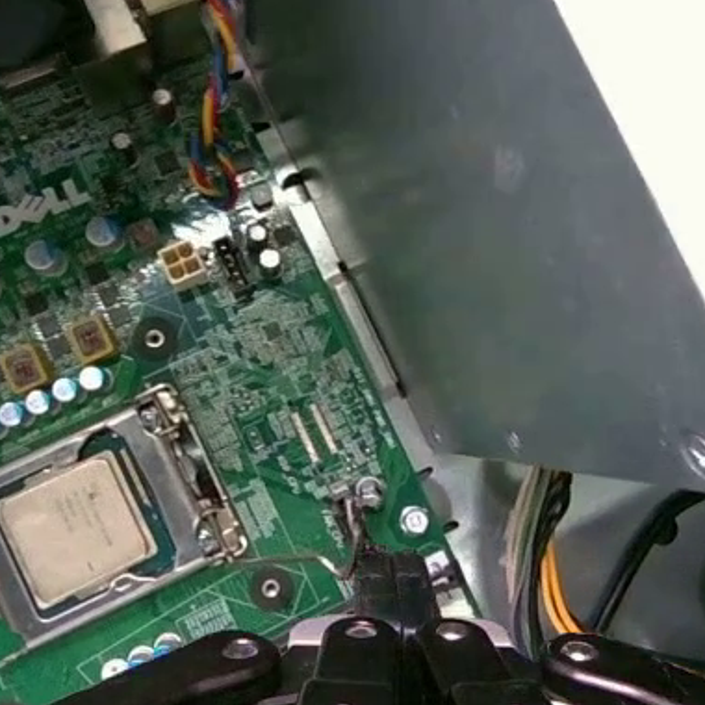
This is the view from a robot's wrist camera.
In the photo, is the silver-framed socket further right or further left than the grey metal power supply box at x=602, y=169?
Left.

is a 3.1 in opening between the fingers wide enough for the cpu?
Yes.

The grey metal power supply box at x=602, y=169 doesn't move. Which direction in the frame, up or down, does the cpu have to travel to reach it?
Up.

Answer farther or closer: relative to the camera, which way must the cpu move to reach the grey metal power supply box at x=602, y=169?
Closer.

